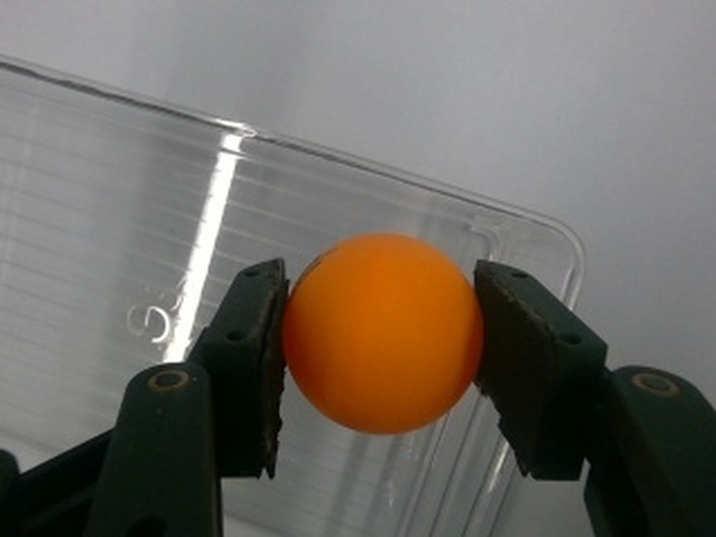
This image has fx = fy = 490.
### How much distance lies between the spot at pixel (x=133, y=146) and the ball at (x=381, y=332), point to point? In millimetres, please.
Roughly 164 mm.

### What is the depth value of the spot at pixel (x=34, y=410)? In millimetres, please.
Around 213 mm.

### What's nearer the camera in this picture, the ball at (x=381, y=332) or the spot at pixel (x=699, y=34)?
Closer: the ball at (x=381, y=332)

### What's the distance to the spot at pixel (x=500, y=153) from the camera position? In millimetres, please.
The depth is 185 mm.

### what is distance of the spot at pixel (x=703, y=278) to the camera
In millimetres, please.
Maybe 184 mm.

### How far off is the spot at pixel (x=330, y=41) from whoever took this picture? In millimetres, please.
Roughly 185 mm.

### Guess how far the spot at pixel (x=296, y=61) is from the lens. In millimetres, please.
The camera is 187 mm from the spot at pixel (x=296, y=61).

